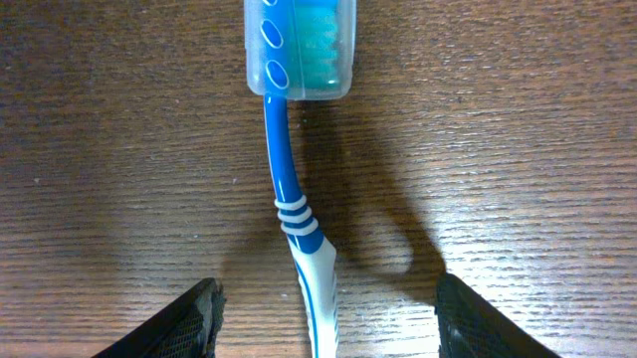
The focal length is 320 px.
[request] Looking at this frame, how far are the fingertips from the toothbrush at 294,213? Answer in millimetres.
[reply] 29 millimetres
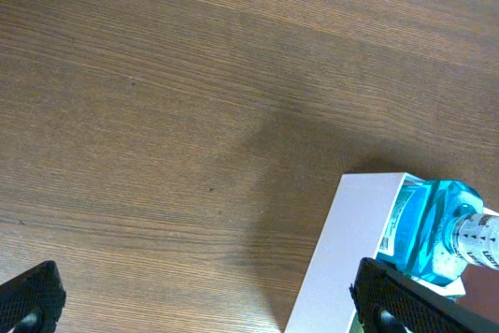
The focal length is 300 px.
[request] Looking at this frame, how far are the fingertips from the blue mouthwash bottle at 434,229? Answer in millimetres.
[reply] 198 millimetres
